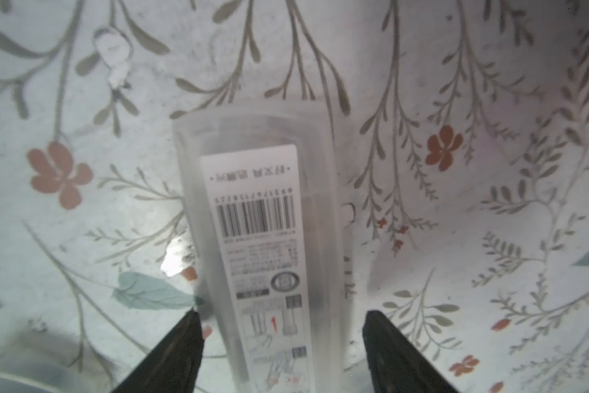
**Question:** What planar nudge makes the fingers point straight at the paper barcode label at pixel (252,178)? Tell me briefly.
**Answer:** 0.012m left and 0.055m up, then it's aligned.

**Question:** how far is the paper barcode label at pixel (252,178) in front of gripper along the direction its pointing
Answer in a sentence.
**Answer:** I'd say 0.010m.

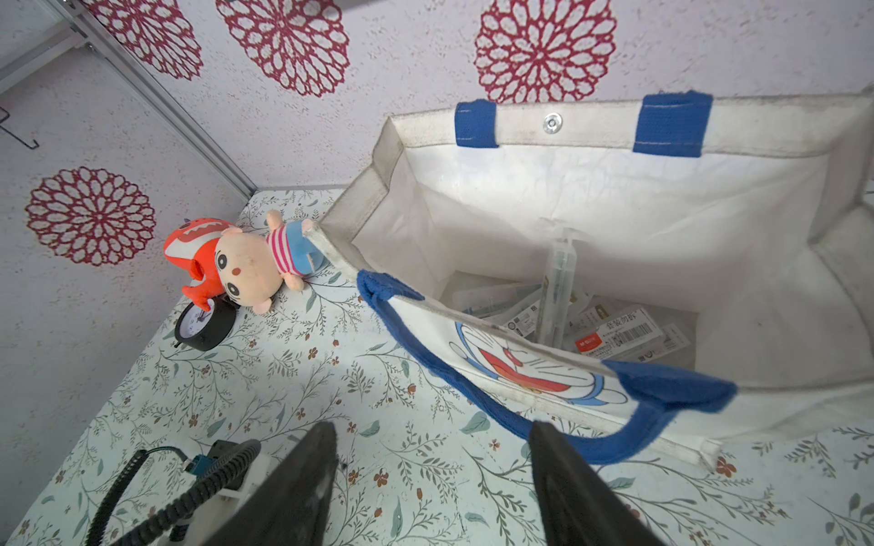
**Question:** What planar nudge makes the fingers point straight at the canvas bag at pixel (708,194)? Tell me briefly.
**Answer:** 0.182m right and 0.037m up, then it's aligned.

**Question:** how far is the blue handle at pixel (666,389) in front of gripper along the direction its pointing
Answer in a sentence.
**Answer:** I'd say 0.029m.

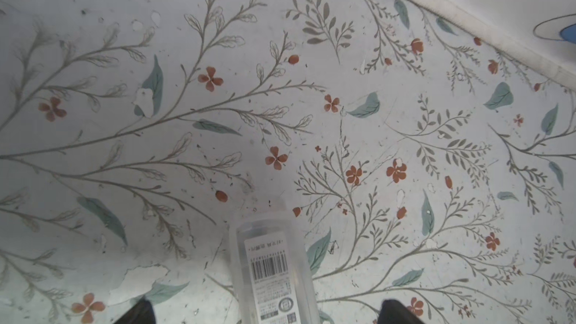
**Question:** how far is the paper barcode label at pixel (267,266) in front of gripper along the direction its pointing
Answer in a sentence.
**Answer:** I'd say 0.042m.

